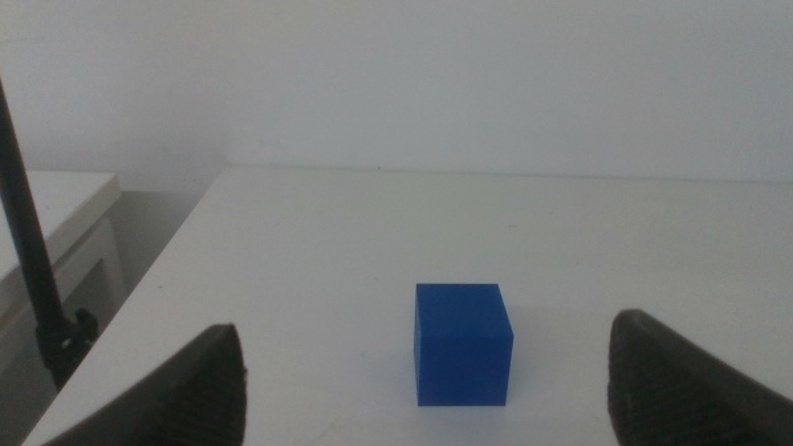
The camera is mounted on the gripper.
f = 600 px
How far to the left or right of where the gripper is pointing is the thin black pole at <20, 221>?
left: 289 millimeters
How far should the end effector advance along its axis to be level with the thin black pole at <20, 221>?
308 millimeters
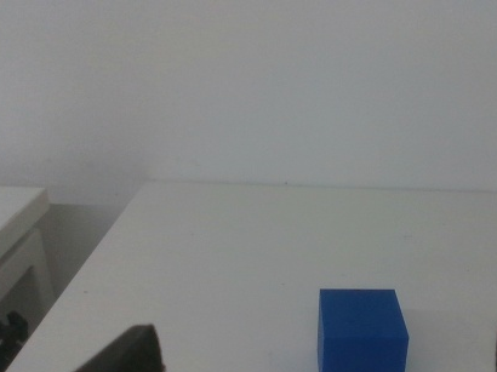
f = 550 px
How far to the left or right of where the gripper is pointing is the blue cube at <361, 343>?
right: 22 millimeters
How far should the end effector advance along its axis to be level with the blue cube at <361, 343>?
170 millimeters
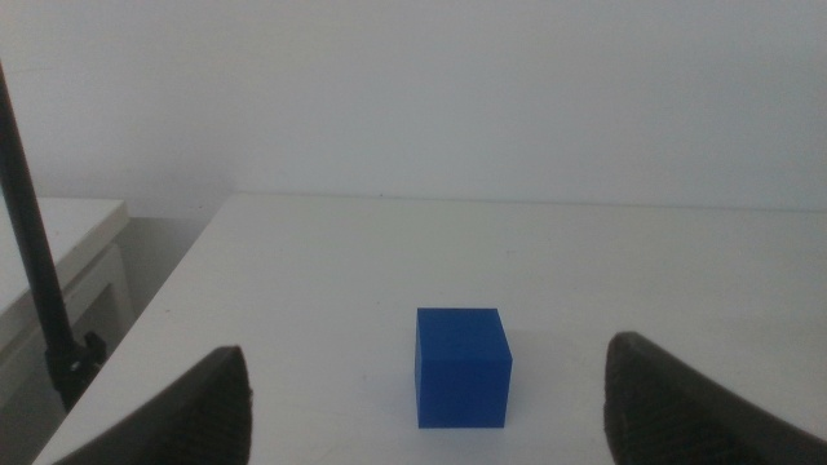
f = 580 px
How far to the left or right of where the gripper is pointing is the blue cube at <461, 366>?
right: 22 millimeters
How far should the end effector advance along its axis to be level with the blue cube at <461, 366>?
170 millimeters
